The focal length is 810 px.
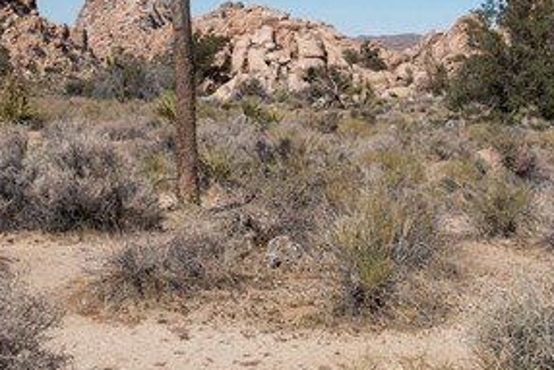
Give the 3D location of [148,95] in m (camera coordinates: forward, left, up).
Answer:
(37.95, 6.14, 4.24)

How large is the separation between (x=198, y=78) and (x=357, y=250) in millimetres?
41332

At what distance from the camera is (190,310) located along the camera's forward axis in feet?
27.2

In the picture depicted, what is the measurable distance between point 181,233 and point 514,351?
469 centimetres

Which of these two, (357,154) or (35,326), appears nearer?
(35,326)

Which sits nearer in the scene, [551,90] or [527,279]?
[527,279]

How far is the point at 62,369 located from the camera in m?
6.22

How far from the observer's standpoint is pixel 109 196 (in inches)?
451

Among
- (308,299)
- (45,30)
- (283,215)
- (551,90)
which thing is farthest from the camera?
(45,30)

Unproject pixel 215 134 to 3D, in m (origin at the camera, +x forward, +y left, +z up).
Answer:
(17.43, 1.33, 1.09)

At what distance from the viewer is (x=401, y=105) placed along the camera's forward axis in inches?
1626

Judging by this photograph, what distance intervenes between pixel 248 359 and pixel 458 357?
5.64 feet

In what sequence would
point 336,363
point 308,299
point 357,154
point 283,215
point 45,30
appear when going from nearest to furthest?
point 336,363 < point 308,299 < point 283,215 < point 357,154 < point 45,30

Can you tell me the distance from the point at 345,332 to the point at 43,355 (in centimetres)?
309

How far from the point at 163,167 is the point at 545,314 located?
1077cm

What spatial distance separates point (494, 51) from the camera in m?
28.9

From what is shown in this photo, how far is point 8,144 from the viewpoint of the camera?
12671 millimetres

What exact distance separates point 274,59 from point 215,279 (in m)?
43.7

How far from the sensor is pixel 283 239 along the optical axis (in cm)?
1015

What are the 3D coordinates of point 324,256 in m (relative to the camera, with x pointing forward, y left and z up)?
(8.77, -0.49, -0.74)

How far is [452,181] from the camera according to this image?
15204mm

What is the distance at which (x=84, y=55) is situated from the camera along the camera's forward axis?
74.1m

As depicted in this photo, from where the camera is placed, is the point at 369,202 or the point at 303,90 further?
the point at 303,90
